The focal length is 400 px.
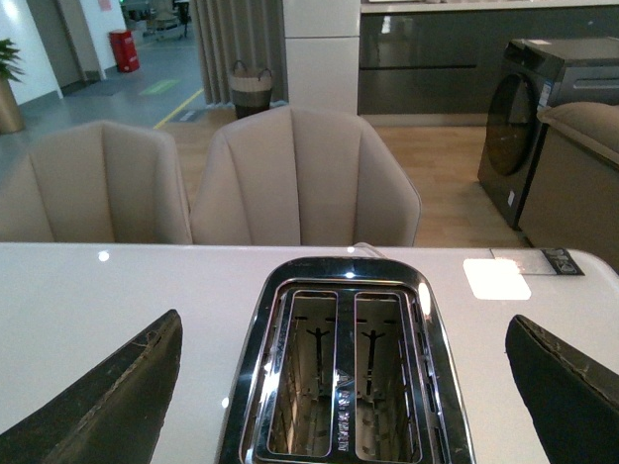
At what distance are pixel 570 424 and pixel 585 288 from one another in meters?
0.680

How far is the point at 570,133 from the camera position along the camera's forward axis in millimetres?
1531

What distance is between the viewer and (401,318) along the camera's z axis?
0.323 m

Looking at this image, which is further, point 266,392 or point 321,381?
point 321,381

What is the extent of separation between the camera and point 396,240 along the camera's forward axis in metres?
0.894

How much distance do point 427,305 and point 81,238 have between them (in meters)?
0.868

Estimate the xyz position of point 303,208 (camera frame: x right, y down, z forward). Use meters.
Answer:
(-0.014, -0.056, 0.933)

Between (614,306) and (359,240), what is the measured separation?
507 mm

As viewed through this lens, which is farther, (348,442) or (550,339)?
(348,442)

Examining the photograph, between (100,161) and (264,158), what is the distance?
0.371 meters

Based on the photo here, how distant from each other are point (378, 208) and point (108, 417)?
85.8 centimetres

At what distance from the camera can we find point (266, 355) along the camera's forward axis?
29.7 centimetres

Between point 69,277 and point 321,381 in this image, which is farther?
point 69,277

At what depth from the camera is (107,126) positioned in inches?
34.42

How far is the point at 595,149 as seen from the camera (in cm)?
138.5

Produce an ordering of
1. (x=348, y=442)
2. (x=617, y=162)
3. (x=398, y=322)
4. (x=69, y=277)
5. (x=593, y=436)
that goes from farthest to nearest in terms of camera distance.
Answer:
(x=617, y=162) > (x=69, y=277) > (x=398, y=322) > (x=348, y=442) > (x=593, y=436)

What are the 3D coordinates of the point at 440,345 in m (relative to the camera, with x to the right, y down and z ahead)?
(0.098, 0.085, 0.293)

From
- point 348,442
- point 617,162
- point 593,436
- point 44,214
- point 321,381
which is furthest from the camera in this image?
point 617,162

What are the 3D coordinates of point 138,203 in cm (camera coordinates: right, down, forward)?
(-37.8, -6.3, 86.9)

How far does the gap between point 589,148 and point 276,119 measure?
4.111ft

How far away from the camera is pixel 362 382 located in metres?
0.405

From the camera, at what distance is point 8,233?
84.6 centimetres

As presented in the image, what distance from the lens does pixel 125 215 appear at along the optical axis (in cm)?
89.4
